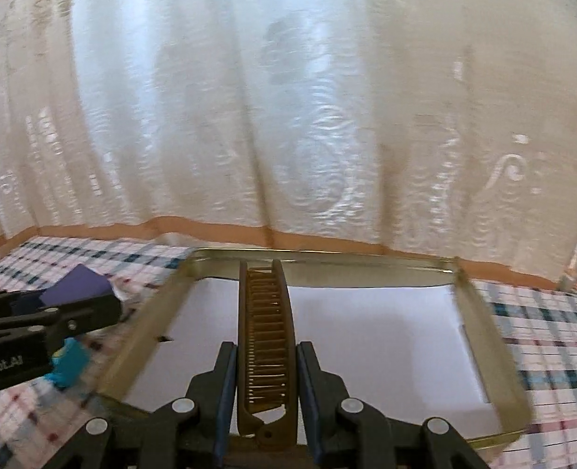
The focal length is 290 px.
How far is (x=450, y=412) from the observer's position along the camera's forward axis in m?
0.160

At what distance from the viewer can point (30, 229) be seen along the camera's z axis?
1.704ft

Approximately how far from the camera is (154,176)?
0.410m

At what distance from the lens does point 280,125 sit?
1.021 ft

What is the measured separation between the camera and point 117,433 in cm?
5.6

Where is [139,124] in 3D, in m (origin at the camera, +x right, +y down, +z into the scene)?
(-0.222, -0.177, 0.378)

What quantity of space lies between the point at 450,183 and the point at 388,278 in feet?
0.429

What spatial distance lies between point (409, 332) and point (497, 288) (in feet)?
0.582

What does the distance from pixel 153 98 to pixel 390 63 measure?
1.049 feet

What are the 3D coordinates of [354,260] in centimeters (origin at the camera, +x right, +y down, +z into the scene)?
(6.9, 2.6, 29.2)

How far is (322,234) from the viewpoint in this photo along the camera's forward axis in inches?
14.17

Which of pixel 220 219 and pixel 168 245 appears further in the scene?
pixel 168 245

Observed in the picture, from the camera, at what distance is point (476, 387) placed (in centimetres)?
17.5

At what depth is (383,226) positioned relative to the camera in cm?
33.8

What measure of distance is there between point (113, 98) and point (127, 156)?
9.8cm

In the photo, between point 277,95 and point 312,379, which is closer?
point 312,379

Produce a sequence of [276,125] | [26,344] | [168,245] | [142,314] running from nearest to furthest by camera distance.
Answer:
[26,344] < [142,314] < [276,125] < [168,245]

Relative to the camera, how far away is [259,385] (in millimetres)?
100

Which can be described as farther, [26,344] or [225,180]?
[225,180]

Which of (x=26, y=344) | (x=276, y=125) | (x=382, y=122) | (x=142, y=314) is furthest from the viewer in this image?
(x=276, y=125)

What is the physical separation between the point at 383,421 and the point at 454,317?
23.3 centimetres

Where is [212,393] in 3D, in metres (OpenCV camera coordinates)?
(-0.023, 0.049, 0.078)

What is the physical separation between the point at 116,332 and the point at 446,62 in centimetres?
44.3
